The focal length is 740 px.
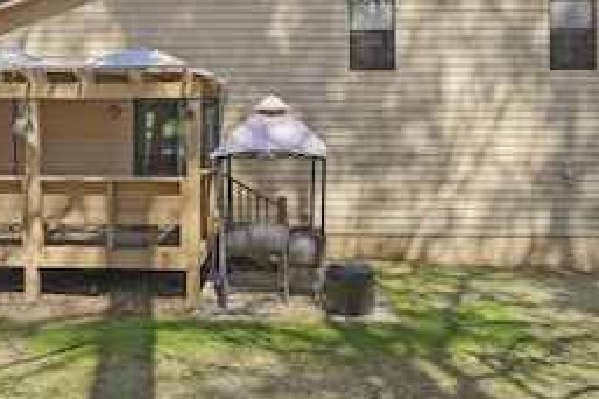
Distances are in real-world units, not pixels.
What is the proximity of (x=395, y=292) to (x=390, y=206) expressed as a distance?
7.05 feet

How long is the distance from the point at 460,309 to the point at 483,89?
4.00m

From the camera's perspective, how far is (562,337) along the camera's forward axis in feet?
28.1

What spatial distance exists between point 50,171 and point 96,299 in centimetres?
346

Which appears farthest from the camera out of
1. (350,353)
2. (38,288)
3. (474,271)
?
(474,271)

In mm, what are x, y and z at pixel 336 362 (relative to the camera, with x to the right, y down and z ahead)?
(328, 1520, 7344)

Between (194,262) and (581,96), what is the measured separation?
6.85m

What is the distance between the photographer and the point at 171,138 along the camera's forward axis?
12047 mm

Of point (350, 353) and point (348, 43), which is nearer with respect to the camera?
point (350, 353)

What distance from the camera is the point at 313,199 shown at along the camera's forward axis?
11649 mm

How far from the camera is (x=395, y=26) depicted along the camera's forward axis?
39.0 feet

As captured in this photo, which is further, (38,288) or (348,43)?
(348,43)

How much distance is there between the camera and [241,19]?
11729mm

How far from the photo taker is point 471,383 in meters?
6.92

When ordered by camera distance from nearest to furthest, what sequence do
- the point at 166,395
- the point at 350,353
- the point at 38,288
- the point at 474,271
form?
the point at 166,395, the point at 350,353, the point at 38,288, the point at 474,271

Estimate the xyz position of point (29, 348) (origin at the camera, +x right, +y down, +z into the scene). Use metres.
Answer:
(-2.72, 1.48, 7.45)

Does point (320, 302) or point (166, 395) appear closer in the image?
point (166, 395)

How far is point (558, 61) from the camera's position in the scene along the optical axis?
1199 centimetres

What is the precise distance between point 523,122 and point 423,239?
7.92ft

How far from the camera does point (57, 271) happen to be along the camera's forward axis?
10.2 m

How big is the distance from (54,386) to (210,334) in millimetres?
2032

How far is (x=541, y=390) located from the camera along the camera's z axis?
6807 mm

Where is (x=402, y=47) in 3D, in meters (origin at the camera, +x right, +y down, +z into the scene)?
(1.61, -2.44, 11.87)
